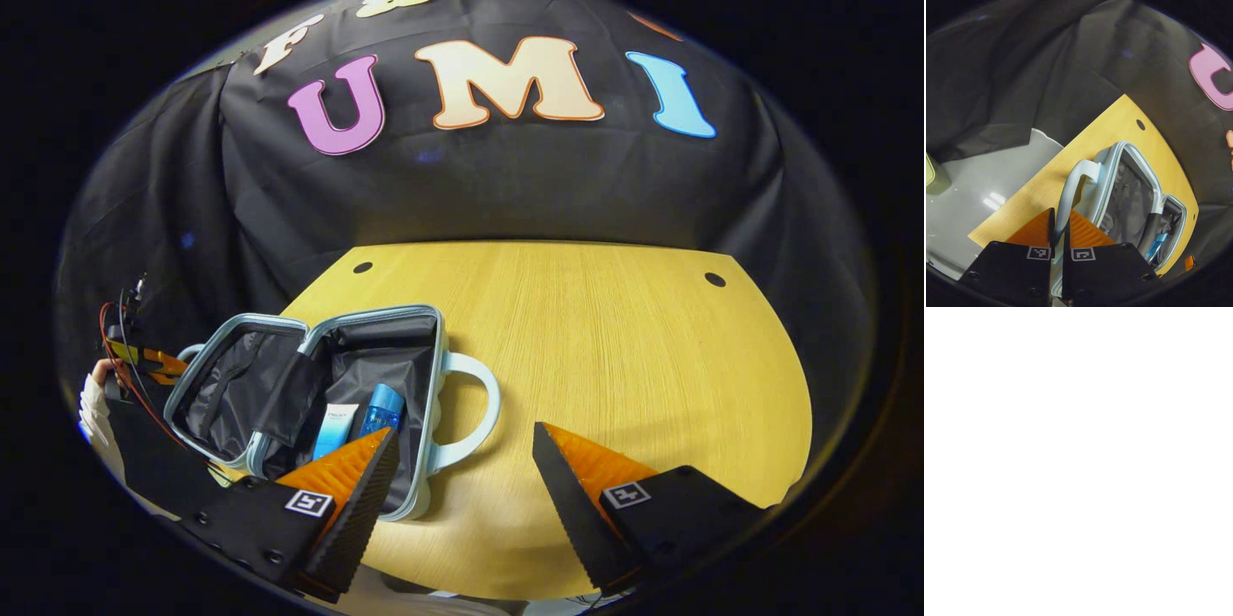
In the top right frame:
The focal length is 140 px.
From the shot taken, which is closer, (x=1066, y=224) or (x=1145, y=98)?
(x=1066, y=224)

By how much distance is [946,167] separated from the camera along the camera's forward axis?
2.096 feet

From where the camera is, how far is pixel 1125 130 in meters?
0.441

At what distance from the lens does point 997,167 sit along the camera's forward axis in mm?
856

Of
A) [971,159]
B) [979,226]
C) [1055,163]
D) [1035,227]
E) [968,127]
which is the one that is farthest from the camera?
[971,159]

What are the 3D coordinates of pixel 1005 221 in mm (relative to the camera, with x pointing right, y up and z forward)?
(-108, -117, 159)

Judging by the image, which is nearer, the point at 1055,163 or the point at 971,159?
the point at 1055,163

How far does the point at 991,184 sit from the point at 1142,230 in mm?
942

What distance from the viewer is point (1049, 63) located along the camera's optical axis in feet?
1.613

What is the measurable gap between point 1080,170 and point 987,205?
0.923 m

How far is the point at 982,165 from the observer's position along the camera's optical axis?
31.53 inches

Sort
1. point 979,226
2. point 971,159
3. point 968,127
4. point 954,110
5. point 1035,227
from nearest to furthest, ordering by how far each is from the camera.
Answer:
point 1035,227, point 979,226, point 954,110, point 968,127, point 971,159

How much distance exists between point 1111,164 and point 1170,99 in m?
0.555

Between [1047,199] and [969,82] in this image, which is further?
[969,82]

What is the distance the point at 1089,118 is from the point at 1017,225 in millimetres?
761

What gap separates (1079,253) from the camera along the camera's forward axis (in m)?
0.061

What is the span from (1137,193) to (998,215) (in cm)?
27.1

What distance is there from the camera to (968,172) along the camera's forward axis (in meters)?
0.729

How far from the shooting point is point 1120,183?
0.256 meters

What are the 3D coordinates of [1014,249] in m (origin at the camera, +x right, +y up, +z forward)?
(-0.036, -0.065, 0.055)

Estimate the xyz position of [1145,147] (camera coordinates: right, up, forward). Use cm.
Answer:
(25.0, 2.8, 47.0)

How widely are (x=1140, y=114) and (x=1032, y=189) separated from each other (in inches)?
23.13

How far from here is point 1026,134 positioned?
89.9cm
